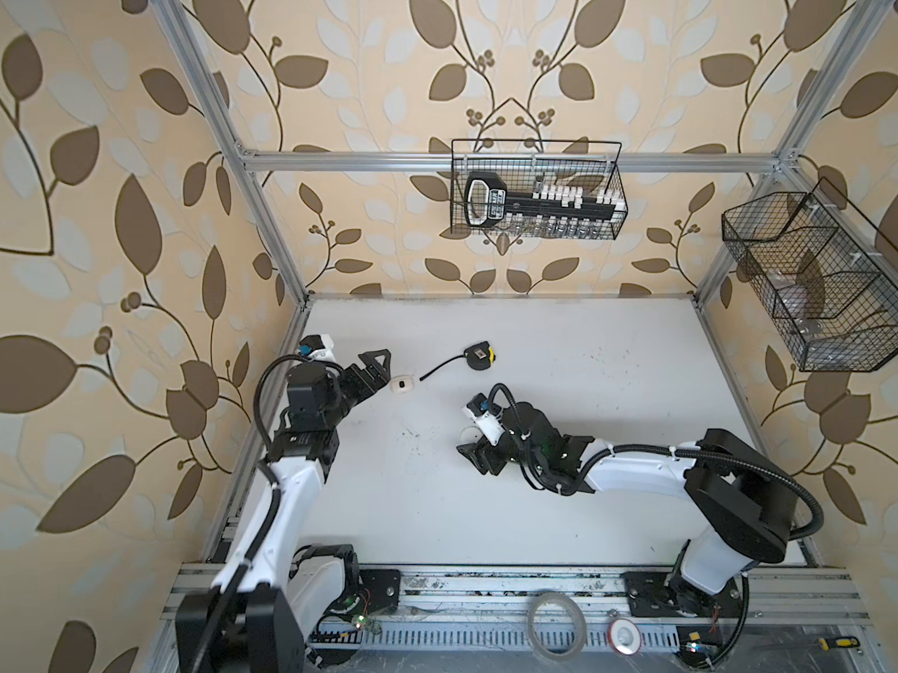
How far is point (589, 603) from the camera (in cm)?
74.2
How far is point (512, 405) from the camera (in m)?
0.628
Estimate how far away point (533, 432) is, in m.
0.656
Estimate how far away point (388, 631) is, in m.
0.718
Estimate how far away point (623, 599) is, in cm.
76.1
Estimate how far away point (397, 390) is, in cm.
100.9
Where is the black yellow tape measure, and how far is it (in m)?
(480, 357), 1.050 m
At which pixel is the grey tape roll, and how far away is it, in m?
(565, 599), 0.707 m
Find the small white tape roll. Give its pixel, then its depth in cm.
(622, 633), 70.7 cm
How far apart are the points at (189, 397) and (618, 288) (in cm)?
109.4
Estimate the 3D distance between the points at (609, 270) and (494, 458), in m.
0.684
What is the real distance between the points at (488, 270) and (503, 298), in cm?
10.4
